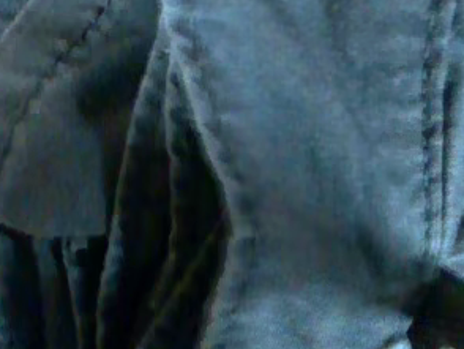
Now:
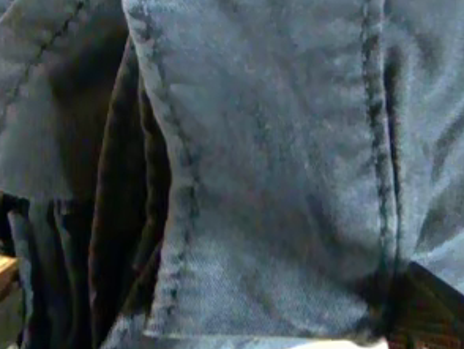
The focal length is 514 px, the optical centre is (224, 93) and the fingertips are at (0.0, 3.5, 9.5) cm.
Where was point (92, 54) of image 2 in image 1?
[112, 66]
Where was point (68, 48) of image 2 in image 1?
[86, 59]
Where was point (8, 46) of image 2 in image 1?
[18, 57]
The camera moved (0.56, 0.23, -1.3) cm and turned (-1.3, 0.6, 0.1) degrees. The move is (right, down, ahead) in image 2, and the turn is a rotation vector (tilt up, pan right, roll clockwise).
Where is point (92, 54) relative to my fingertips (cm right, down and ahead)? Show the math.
Match in image 1: (112, 66)
Lens distortion: small
Without the rotation = (112, 66) rotated by (1.3, -0.6, -0.1) degrees = (106, 54)
Parallax in x = 106 - 92 = 14 px
Pixels from centre = 106 - 224 = -118 px
Depth = (focal length · move right - pixels from centre · move ahead) / parallax = (514 · 0.56 - (-118) · (-1.3)) / 14 = (287.84 - 153.4) / 14 = 134.44 / 14 = 9.6 cm
Right of the camera = (x - centre x) · depth / focal length = (92 - 224) · 9.6 / 514 = -2.5 cm
Down from the camera = (y - centre y) · depth / focal length = (54 - 93) · 9.6 / 514 = -0.7 cm
Offset = (right, down, depth) - fingertips = (-2.5, -0.7, 9.6) - (0.0, 3.5, 9.5) = (-2.5, -4.2, 0.1) cm
Would the fingertips close on that exact spot? no
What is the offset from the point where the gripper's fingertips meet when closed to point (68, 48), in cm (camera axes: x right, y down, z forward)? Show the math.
Match in image 1: (86, 59)
Lens distortion: small
Without the rotation = (86, 59) rotated by (1.3, -0.6, -0.1) degrees = (80, 47)
Parallax in x = 80 - 68 = 12 px
Pixels from centre = 80 - 224 = -144 px
Depth = (focal length · move right - pixels from centre · move ahead) / parallax = (514 · 0.56 - (-144) · (-1.3)) / 12 = (287.84 - 187.2) / 12 = 100.64 / 12 = 8.4 cm
Right of the camera = (x - centre x) · depth / focal length = (68 - 224) · 8.4 / 514 = -2.5 cm
Down from the camera = (y - centre y) · depth / focal length = (48 - 93) · 8.4 / 514 = -0.7 cm
Offset = (right, down, depth) - fingertips = (-2.5, -0.7, 8.4) - (0.0, 3.5, 9.5) = (-2.5, -4.2, -1.1) cm
Would the fingertips close on that exact spot? no
